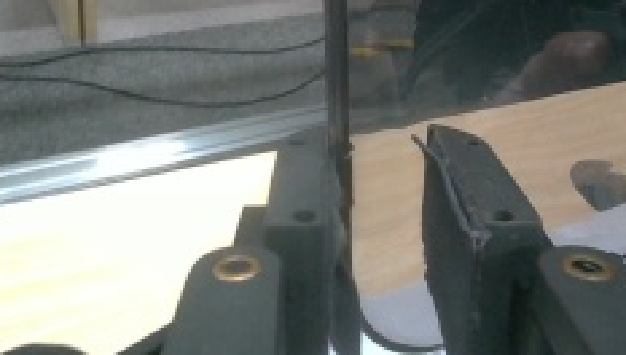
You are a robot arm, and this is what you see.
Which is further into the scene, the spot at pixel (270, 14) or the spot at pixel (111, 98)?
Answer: the spot at pixel (270, 14)
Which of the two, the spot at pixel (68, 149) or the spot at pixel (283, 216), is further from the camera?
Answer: the spot at pixel (68, 149)
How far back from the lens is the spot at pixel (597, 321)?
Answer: about 6.2 cm
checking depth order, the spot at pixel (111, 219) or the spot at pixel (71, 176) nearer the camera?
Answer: the spot at pixel (111, 219)
